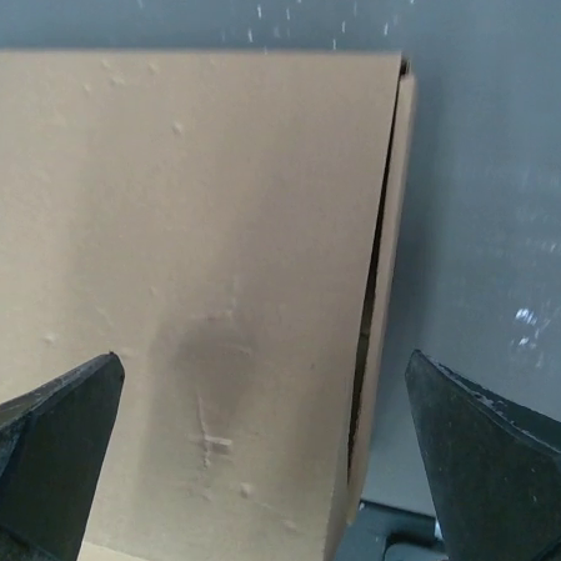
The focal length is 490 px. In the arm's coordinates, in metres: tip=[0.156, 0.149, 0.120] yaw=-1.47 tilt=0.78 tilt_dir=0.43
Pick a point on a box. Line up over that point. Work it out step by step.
Box: pixel (185, 214)
Spot straight below the gripper: (274, 354)
Gap right in the image ~ -0.038 m
Gap up in the image ~ 0.045 m
Image right, in the arm's axes = (cos(yaw), sin(yaw)) = (cos(-1.47), sin(-1.47)) = (0.101, -0.995)
Image up, in the arm's axes = (-sin(yaw), cos(yaw)) = (0.995, 0.101)
Move = gap right * image right + gap up * image up = -0.038 * (0.101, -0.995) + 0.045 * (0.995, 0.101) = (0.041, 0.042) m
Target = tip + move = (0.156, 0.149) + (0.041, 0.042) = (0.197, 0.191) m
Distance to move = sqrt(0.041**2 + 0.042**2) = 0.059 m
Lined up to begin with (within 0.02 m)? 0.059 >= 0.02, so no
